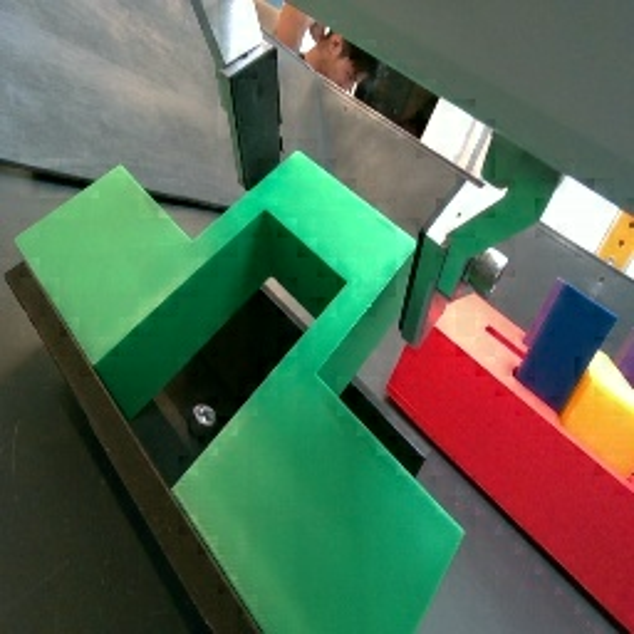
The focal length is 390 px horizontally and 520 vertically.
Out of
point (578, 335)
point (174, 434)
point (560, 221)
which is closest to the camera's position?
point (174, 434)

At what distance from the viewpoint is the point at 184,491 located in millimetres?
102

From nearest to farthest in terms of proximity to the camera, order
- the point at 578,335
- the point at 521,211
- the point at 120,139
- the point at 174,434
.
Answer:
the point at 521,211
the point at 174,434
the point at 578,335
the point at 120,139

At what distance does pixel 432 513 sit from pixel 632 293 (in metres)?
0.489

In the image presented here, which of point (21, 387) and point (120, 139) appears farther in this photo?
point (120, 139)

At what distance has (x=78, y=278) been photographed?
0.433ft

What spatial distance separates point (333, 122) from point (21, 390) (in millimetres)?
564

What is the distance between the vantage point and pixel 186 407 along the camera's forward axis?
160 millimetres

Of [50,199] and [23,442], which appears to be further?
[50,199]

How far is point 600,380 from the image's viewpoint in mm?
223

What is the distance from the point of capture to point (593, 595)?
21.5 centimetres

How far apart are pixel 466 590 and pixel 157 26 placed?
1.335 feet

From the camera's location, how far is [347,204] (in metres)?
0.153

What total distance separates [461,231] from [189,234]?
0.839 feet

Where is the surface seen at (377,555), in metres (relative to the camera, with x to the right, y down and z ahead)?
(0.016, 0.044, 0.094)

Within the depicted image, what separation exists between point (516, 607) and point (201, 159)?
0.355 m

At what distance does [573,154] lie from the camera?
0.064 m

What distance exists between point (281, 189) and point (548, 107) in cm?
10.6

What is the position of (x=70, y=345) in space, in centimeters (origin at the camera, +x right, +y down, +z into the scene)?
(-6.7, 0.6, 10.7)

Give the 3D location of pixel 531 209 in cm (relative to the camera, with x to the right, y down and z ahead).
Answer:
(5.2, -1.9, 8.9)

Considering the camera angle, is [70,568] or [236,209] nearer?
[70,568]

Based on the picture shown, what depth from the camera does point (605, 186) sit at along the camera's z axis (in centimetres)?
6.3

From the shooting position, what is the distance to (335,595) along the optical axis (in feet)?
0.294
